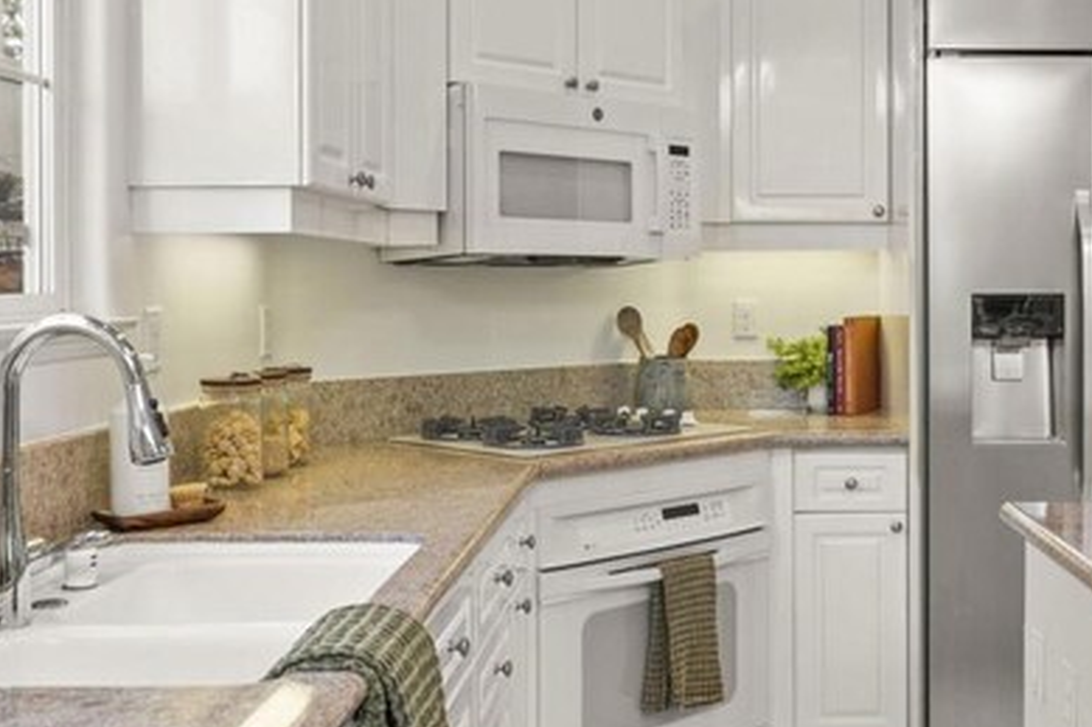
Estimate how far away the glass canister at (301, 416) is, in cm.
298.2
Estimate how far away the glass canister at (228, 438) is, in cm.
265.8
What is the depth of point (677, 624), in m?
3.189
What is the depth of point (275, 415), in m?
2.816
